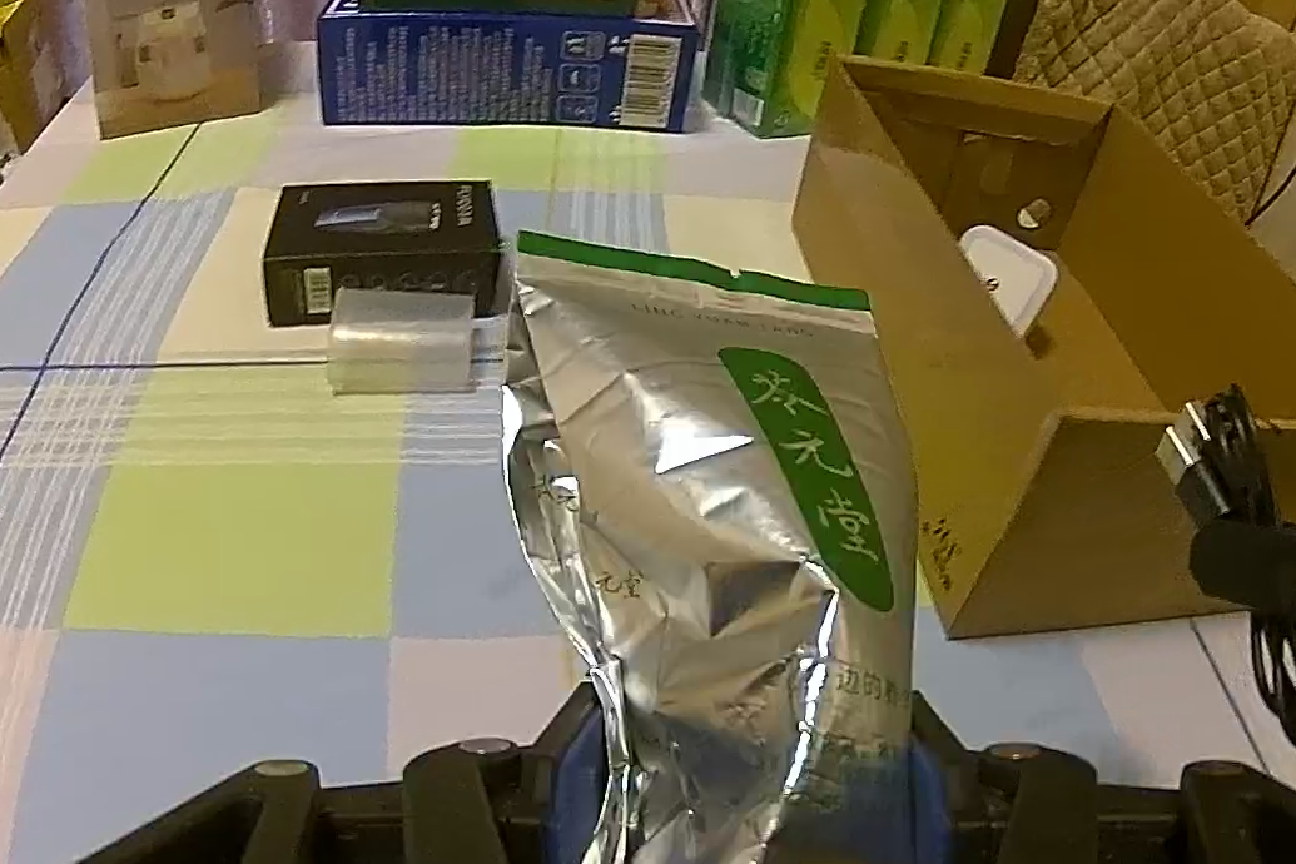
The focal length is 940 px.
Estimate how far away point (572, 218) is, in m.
0.58
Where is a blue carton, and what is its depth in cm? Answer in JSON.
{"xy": [386, 64], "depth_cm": 58.9}
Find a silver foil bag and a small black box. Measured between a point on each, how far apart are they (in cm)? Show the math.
Silver foil bag: at (713, 498), depth ≈ 13.7 cm
Small black box: at (386, 233), depth ≈ 45.6 cm
Difference in the image plane ≈ 23.1 cm
Depth difference = 45.6 − 13.7 = 31.9 cm
Distance = √(difference in the image plane² + depth difference²) = √(23.1² + 31.9²) = 39.4 cm
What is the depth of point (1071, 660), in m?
0.40
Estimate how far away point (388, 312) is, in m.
0.44
